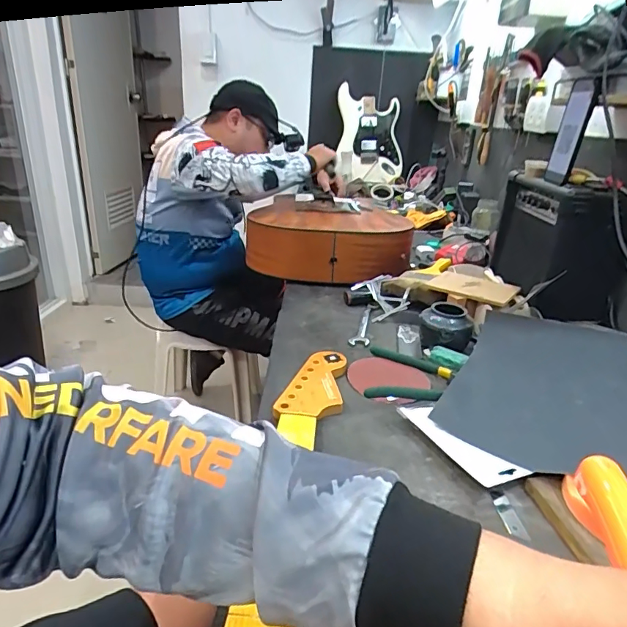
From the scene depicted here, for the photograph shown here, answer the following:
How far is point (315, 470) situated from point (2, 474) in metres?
0.148

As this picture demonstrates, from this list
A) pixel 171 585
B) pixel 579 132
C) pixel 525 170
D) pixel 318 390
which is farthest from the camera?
pixel 525 170

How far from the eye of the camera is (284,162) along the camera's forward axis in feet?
3.628

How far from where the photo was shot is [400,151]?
2207 mm

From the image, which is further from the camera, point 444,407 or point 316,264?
point 316,264

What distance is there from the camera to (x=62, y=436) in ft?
0.803

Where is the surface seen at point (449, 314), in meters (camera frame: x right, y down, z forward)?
(0.221, 0.002, 0.760)

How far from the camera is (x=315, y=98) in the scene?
2.028m

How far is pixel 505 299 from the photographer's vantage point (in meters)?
0.804

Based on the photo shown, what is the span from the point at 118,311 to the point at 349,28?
1839mm

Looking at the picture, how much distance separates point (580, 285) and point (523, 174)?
24.3 cm

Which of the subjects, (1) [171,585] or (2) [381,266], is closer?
(1) [171,585]

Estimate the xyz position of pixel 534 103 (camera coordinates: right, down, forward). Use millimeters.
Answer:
(518, -492, 1094)

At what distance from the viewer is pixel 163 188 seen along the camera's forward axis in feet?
4.057

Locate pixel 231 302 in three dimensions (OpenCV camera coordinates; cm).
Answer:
(-24.5, -3.4, 138.7)

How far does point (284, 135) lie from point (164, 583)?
1346 mm

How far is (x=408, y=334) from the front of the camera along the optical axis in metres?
0.817

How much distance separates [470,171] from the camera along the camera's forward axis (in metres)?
1.670

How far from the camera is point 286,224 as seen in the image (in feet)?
3.263

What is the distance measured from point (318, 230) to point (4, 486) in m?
0.848

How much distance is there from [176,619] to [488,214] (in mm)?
1252

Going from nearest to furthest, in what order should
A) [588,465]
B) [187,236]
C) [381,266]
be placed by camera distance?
[588,465] < [381,266] < [187,236]
